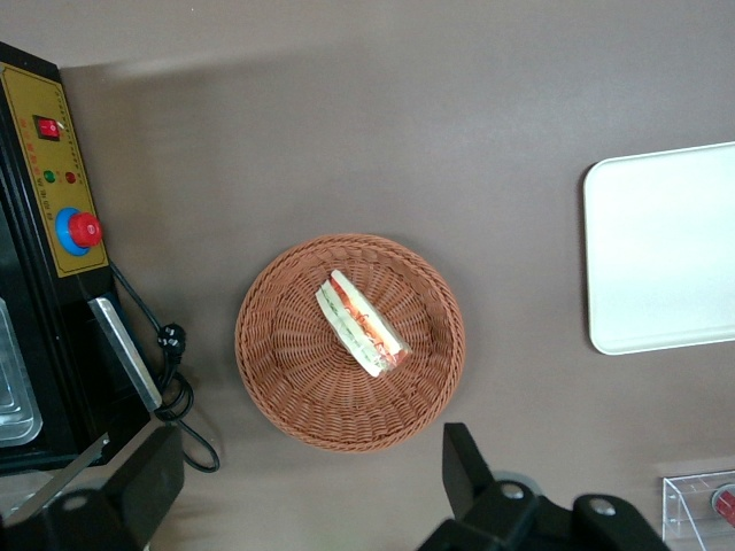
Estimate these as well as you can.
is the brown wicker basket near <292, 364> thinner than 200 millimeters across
no
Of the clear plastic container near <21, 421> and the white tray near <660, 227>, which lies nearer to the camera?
clear plastic container
